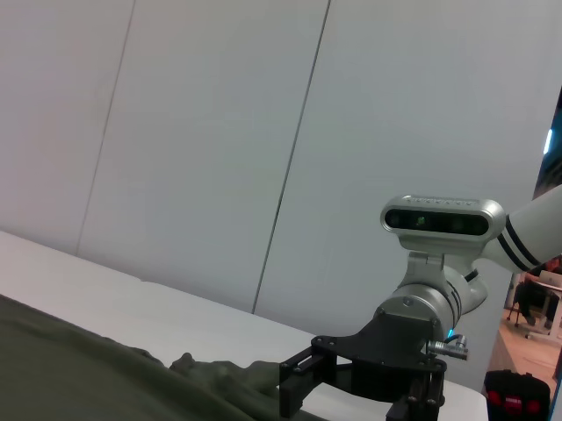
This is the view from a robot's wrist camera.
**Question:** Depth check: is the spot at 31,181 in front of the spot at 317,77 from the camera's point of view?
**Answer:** No.

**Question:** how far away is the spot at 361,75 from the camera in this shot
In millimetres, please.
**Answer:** ~891 mm.

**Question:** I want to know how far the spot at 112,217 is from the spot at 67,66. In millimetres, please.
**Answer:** ~316 mm.

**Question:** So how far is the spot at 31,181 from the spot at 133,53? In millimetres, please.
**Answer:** ~326 mm.

